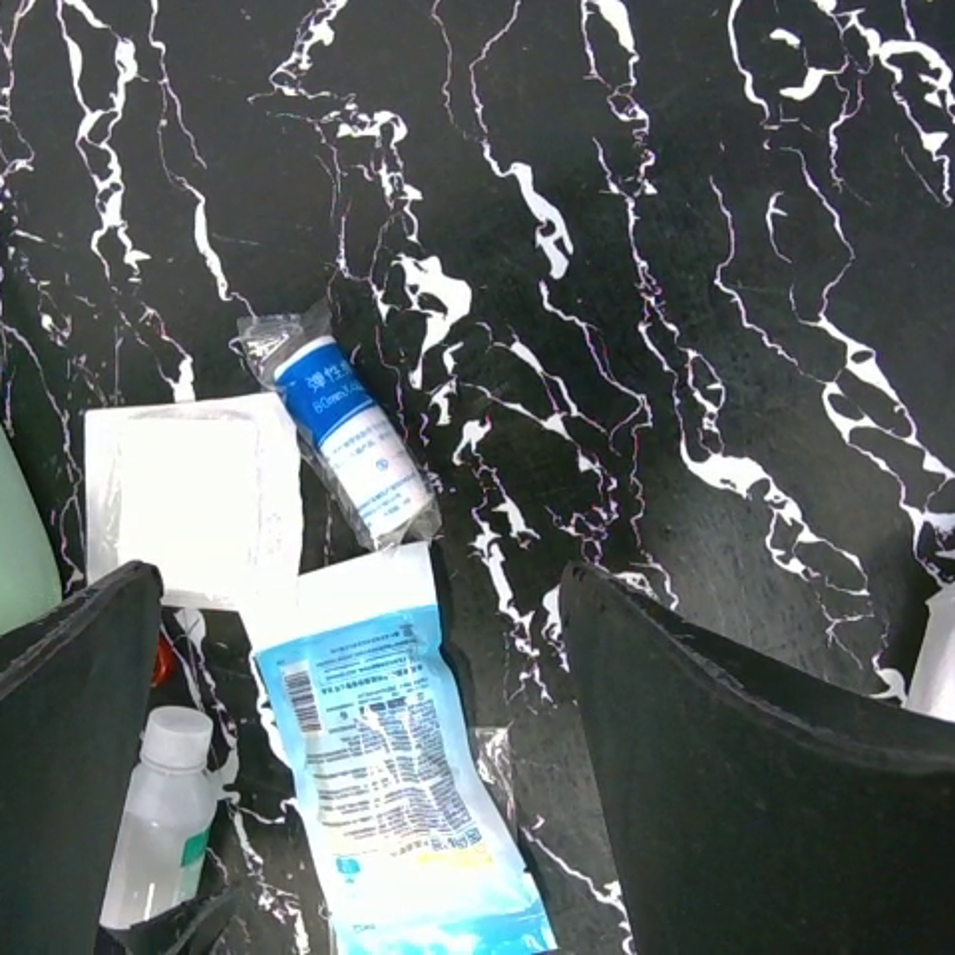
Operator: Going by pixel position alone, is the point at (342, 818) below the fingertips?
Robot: Yes.
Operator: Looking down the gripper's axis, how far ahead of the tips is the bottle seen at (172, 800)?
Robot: Roughly 1.2 inches.
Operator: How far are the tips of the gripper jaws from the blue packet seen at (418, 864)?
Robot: Roughly 8.9 inches.
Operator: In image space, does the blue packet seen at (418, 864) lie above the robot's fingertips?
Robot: No.
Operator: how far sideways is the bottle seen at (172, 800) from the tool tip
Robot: Left: 3.3 inches.
